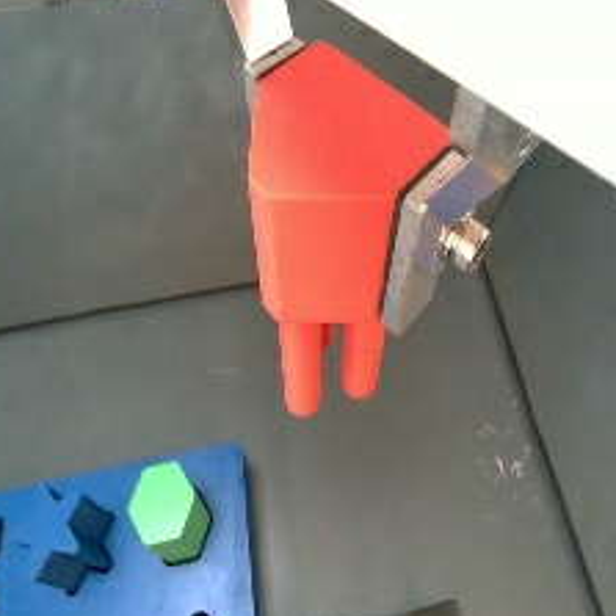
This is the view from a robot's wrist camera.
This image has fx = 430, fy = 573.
- nearer item, the point at (169, 534) vs the point at (346, 164): the point at (346, 164)
- the point at (330, 100) distance from viewpoint: 0.131 metres
- depth of the point at (42, 178): 0.396 metres
- estimated depth of the point at (528, 429): 0.391 metres
- Euclidean distance the point at (34, 390) to the point at (330, 100): 0.392 metres
- distance camera to the point at (426, 429): 0.390 metres
- the point at (34, 390) camera range: 0.402 metres
